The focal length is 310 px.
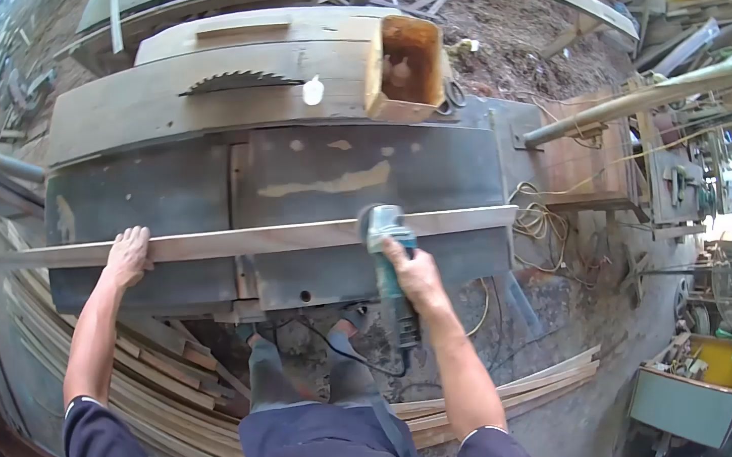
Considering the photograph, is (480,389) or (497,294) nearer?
(480,389)

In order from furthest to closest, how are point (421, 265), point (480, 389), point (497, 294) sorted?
point (497, 294)
point (421, 265)
point (480, 389)

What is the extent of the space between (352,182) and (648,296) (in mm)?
2999

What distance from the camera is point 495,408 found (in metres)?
0.372

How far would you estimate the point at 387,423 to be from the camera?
477 millimetres

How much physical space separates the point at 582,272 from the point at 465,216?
5.230 feet

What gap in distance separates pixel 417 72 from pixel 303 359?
49.41 inches

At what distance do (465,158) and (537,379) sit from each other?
1671mm

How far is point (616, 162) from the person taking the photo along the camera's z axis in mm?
1199

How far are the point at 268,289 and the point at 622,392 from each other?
3.072 m

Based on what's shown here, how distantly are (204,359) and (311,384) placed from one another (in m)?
0.507

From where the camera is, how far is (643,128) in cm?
106.7

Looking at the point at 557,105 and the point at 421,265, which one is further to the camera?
the point at 557,105

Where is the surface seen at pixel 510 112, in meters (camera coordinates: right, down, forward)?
(0.867, -0.720, 1.659)

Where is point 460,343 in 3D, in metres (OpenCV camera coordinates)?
(0.138, 0.175, 0.428)

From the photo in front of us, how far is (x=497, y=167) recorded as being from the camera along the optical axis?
0.710 metres

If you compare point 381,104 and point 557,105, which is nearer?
point 381,104

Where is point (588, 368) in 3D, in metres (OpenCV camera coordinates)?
(1.570, 1.051, 1.655)

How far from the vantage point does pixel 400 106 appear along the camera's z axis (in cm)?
51.0

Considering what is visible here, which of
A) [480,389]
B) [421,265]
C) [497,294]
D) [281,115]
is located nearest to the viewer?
[480,389]

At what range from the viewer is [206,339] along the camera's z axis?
1330 millimetres

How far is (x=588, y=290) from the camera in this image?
5.606ft

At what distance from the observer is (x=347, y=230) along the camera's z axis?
1.955 feet
